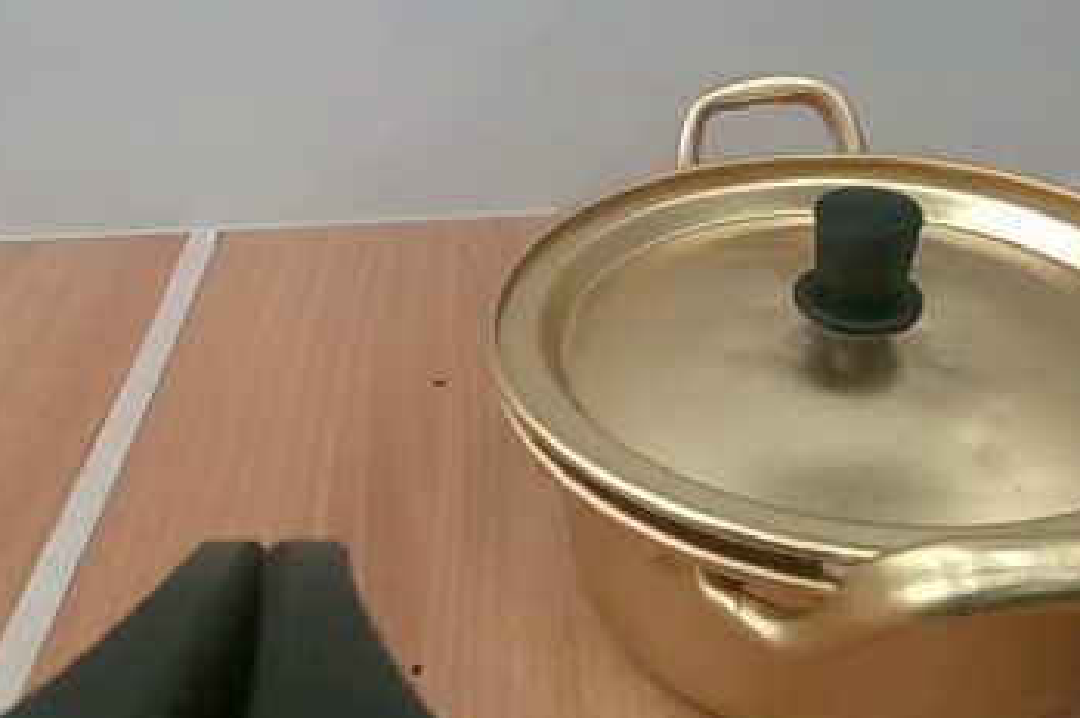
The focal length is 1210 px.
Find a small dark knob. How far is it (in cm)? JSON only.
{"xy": [861, 292], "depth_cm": 26.3}
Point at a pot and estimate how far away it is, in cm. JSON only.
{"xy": [895, 431], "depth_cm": 23.8}
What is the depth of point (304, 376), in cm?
40.9
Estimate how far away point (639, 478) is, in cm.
23.5
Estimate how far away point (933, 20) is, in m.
0.439
